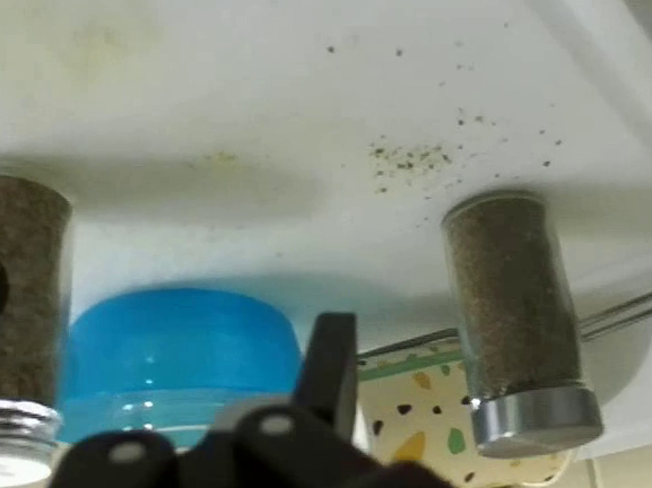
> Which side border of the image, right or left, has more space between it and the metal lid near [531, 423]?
Left
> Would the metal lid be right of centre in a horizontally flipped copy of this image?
No
